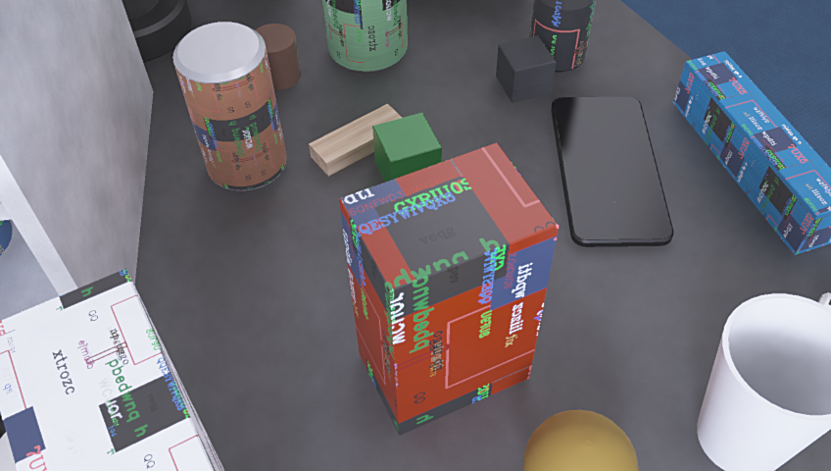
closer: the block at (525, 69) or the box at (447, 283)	The box.
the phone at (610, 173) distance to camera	66.9 cm.
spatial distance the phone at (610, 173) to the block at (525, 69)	11.6 cm.
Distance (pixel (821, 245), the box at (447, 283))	35.4 cm.
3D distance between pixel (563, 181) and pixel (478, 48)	18.3 cm.
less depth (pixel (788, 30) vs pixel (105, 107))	Pixel (105, 107).
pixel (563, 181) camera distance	66.6 cm.
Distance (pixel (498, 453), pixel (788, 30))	176.3 cm.
